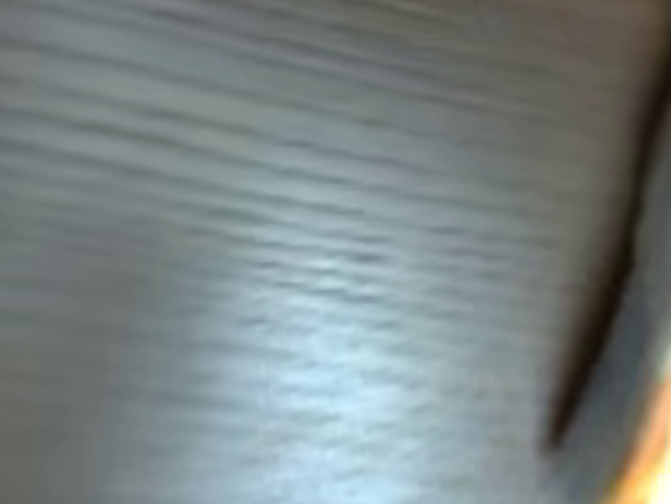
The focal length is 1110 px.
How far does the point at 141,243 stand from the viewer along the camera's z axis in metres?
0.15

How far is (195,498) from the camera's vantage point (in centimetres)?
17.5

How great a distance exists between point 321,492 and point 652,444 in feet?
0.20

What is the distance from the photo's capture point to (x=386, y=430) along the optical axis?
169mm

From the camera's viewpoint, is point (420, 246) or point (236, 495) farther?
point (236, 495)

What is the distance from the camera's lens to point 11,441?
169 mm

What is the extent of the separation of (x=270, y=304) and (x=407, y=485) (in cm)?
3.9

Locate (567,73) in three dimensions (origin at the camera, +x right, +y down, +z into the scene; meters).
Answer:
(0.030, -0.023, 0.140)

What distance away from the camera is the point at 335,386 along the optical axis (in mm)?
165

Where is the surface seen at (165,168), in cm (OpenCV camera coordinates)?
(-2.1, -1.1, 14.7)

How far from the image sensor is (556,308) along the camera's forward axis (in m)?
0.16

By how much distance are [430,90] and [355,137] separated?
0.01m

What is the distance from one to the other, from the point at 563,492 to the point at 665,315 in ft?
0.14

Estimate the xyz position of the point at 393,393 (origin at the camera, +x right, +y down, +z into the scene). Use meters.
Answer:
(0.009, 0.021, 0.165)

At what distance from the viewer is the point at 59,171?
0.15 meters

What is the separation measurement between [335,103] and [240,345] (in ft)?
0.13

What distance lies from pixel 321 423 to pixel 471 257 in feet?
0.12

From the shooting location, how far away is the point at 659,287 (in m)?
0.13

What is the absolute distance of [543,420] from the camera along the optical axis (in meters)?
0.17
